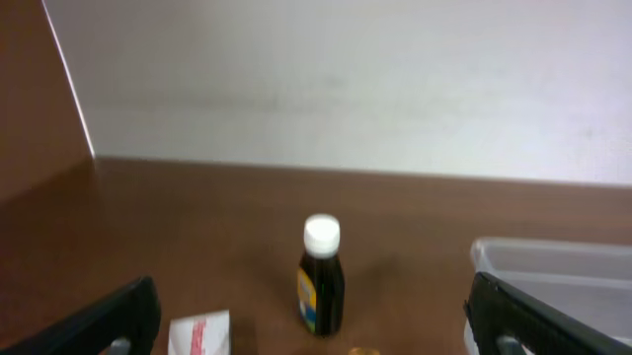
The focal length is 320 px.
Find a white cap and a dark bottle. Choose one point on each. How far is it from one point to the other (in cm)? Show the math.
White cap: at (321, 223), depth: about 27.1 cm
Dark bottle: at (321, 280), depth: about 27.0 cm
Gap in the image plane: about 4.8 cm
Depth gap = 27.1 - 27.0 = 0.1 cm
Distance = sqrt(gap in the image plane^2 + depth gap^2) = sqrt(4.8^2 + 0.1^2) = 4.8 cm
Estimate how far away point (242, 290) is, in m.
0.349
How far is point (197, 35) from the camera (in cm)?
57.4
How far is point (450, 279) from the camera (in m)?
0.368
